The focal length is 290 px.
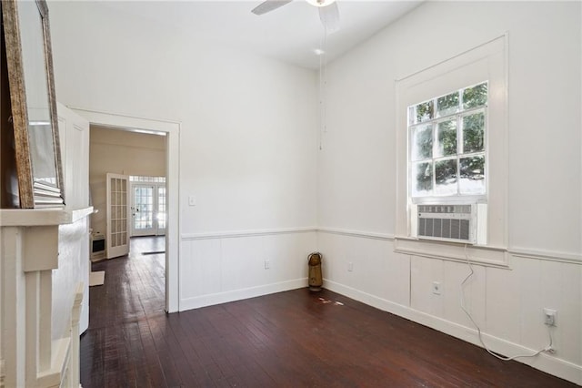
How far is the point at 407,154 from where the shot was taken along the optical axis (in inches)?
124

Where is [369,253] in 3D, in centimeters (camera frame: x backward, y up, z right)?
(-357, -72, 95)

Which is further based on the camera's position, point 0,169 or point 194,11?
point 194,11

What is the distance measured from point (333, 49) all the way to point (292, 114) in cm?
100

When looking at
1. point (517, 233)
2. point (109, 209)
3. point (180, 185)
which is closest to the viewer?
point (517, 233)

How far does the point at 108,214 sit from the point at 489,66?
7.26 meters

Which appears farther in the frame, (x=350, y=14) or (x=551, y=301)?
(x=350, y=14)

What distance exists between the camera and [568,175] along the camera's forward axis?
2045 mm

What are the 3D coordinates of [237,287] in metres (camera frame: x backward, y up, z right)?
(-3.76, -1.19, -0.68)

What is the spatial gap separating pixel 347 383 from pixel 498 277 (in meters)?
1.50

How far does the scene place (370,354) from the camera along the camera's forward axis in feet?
7.90

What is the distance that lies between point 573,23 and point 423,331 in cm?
270

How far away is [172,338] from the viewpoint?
8.87 ft

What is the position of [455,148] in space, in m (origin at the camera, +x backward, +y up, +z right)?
(-2.74, 0.43, 1.53)

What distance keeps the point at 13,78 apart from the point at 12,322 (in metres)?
0.57

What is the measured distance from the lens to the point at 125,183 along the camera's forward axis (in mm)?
7379

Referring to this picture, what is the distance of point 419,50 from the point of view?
305cm

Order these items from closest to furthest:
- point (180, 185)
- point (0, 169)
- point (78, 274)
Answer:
point (0, 169), point (78, 274), point (180, 185)

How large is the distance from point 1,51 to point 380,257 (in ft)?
11.2

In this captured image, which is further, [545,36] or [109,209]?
[109,209]

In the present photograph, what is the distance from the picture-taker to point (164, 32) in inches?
130

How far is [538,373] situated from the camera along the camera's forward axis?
2121 mm

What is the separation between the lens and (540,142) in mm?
2188
